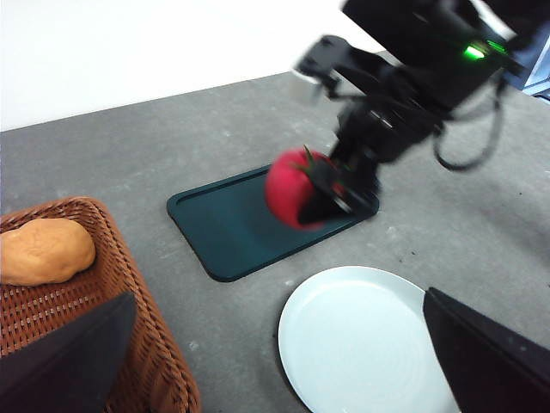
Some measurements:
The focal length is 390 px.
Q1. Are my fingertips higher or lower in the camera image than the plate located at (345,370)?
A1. The fingertips are higher in the camera image.

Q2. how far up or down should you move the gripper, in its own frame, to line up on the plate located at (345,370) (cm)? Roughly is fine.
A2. The gripper's vertical error to the plate located at (345,370), expressed in its own frame, is 21 centimeters down.

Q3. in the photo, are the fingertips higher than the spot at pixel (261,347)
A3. Yes.

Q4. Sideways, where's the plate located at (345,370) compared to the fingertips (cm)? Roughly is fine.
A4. Roughly 6 centimeters right.

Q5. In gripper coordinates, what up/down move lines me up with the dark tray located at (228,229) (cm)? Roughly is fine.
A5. The up/down offset of the dark tray located at (228,229) from the tool axis, in the tool frame, is 13 centimeters down.

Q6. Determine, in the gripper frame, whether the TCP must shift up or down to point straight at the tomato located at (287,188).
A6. To aim directly at the tomato located at (287,188), the end effector must shift, in its own frame, down.

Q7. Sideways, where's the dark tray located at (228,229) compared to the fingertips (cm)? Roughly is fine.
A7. Roughly 7 centimeters left.

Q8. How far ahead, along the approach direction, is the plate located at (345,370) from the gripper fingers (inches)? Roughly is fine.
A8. I'd say 8 inches.

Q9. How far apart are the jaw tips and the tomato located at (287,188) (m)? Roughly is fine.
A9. The fingertips are 0.27 meters from the tomato located at (287,188).

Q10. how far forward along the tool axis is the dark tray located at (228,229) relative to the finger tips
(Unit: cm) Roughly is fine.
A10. Roughly 36 centimeters.

